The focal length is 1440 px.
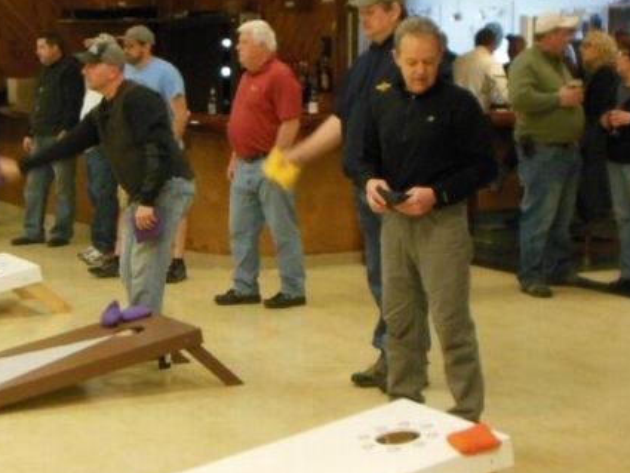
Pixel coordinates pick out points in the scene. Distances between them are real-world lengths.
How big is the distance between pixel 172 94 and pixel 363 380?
297cm

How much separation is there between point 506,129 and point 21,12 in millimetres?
4654

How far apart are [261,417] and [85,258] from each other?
397 cm

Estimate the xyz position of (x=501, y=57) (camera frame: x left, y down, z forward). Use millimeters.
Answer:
(-2134, -2065, 16821)

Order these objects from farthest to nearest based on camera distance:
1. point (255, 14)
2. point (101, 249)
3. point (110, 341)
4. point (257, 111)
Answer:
point (255, 14) > point (101, 249) > point (257, 111) > point (110, 341)

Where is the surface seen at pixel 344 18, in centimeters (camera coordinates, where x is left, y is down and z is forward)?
(-21, -160, 1064)

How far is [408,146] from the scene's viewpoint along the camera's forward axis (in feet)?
16.7

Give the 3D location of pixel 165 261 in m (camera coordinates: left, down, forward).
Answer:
(0.67, 0.11, 6.38)

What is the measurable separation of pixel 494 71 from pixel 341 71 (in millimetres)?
2119

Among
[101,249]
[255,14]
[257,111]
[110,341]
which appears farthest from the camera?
[255,14]

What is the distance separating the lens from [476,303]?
8.05m

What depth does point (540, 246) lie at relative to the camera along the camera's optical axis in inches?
331

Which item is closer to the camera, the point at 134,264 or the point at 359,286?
the point at 134,264

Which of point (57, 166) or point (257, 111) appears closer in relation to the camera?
point (257, 111)

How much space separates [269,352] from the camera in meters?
6.77

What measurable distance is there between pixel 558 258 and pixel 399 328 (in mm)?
3464

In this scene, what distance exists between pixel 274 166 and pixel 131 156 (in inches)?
28.4

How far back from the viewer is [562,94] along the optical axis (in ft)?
27.2

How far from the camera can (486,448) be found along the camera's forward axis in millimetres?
4214

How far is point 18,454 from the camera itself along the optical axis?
5072 millimetres

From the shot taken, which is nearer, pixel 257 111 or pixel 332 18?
pixel 257 111

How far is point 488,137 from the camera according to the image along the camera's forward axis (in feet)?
16.5

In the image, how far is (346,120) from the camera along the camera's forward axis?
6.17 meters
